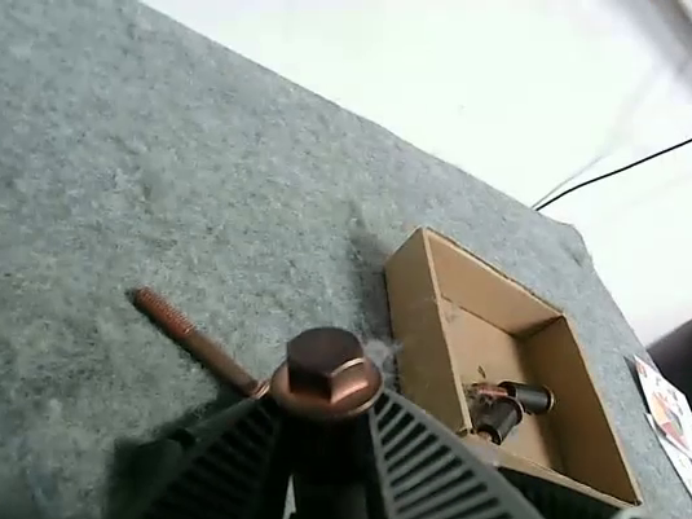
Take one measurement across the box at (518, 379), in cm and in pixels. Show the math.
Actual size ≈ 17.6 cm
Edges: (388, 295), (620, 446)
Apparent size = sqrt((620 - 388)^2 + (446 - 295)^2) = 277 px
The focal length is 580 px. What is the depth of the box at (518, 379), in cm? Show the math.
Depth = focal length * actual size / apparent size = 580 * 17.6 / 277 = 36.9 cm
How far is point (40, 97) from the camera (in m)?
0.278
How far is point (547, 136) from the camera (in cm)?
60.2
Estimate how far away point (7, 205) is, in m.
0.231
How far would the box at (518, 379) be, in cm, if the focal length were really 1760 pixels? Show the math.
Depth = focal length * actual size / apparent size = 1760 * 17.6 / 277 = 111.8 cm
